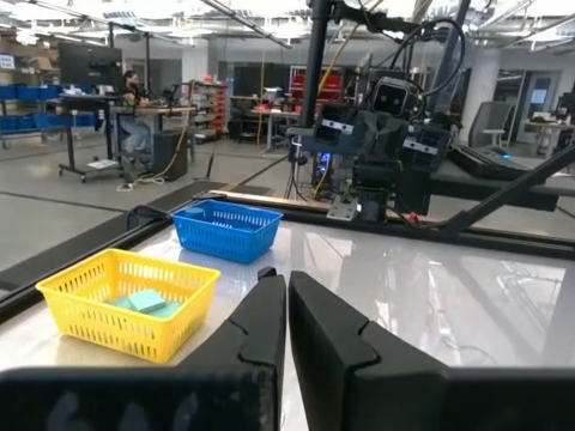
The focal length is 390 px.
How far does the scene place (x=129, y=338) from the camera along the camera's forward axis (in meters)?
0.33

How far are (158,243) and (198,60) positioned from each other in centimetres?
403.2

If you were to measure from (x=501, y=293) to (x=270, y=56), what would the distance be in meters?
4.06

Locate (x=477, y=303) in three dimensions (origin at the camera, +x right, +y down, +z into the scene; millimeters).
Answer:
(210, 98, 450)

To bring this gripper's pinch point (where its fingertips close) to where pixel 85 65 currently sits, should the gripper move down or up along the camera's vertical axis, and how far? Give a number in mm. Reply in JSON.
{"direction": "up", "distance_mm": 1342}

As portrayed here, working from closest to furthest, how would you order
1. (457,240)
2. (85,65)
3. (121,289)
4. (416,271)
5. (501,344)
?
(501,344) → (121,289) → (416,271) → (457,240) → (85,65)

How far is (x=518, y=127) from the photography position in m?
3.84

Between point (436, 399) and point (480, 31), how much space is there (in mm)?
4205

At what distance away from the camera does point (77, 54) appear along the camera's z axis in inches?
125.86

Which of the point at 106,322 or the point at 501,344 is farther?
the point at 501,344

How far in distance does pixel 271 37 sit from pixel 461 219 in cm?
384.3

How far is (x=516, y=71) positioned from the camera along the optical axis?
3717mm

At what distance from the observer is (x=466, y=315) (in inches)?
16.81

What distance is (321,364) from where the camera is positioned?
0.235 ft

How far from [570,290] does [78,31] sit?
483.3 centimetres

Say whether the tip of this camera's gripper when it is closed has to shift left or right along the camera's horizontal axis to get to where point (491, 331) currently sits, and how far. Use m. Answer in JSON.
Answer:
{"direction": "right", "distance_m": 0.202}

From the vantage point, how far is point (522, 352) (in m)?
0.38

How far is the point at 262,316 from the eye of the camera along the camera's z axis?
0.246 feet

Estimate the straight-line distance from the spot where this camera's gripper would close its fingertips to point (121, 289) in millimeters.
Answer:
393

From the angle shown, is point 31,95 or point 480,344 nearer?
point 480,344

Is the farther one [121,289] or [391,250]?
[391,250]

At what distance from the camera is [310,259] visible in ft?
1.74

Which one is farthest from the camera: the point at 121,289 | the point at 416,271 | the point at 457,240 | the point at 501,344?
the point at 457,240

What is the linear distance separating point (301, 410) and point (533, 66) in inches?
169.91

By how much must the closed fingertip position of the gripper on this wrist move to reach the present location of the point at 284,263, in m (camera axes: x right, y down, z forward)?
(-0.006, 0.044, 0.404)

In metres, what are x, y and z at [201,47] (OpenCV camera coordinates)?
(-0.921, -1.797, 4.075)

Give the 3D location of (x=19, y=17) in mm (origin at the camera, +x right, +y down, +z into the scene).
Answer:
(-2835, -2104, 3846)
